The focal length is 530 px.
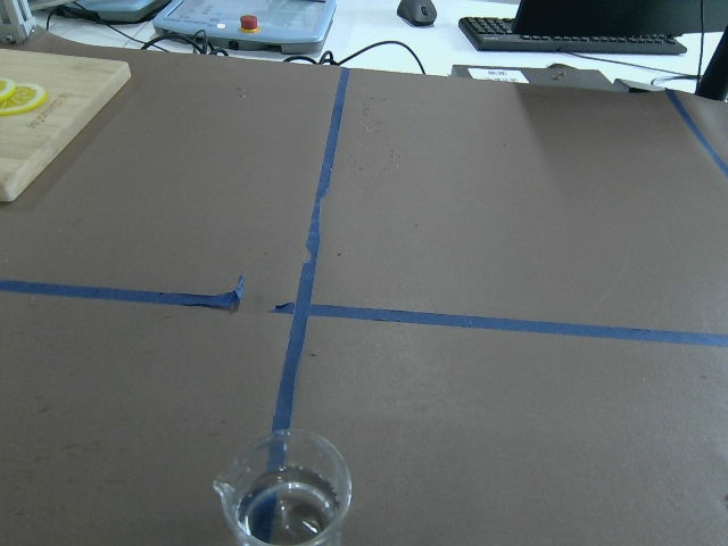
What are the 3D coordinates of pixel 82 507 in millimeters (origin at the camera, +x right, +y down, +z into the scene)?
(-135, 113, 250)

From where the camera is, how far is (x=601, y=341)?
1.154 ft

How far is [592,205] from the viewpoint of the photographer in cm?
46.9

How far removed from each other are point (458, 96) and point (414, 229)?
0.259 metres

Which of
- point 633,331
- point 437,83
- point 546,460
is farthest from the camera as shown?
point 437,83

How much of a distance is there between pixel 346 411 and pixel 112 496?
0.124 m

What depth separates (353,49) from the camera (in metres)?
0.955

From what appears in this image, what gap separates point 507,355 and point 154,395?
0.215 m

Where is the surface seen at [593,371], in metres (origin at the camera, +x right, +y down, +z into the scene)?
(0.144, 0.064, 0.334)

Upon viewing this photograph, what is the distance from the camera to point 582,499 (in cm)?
27.2

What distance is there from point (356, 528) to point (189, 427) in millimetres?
104

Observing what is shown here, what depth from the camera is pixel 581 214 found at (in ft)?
1.502

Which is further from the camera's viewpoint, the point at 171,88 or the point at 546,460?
the point at 171,88

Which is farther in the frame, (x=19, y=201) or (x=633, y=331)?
(x=19, y=201)

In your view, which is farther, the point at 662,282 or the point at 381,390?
the point at 662,282

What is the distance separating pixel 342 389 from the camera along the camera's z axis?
309 mm

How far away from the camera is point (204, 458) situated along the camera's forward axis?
0.892 ft

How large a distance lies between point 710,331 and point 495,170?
0.225 meters

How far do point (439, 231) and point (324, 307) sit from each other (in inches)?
4.94

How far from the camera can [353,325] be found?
346 millimetres

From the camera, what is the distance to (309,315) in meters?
0.349

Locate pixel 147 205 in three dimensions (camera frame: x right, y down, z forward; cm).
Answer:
(-17.4, -5.3, 42.1)

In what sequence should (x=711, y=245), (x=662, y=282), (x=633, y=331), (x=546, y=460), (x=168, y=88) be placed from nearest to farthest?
(x=546, y=460) → (x=633, y=331) → (x=662, y=282) → (x=711, y=245) → (x=168, y=88)
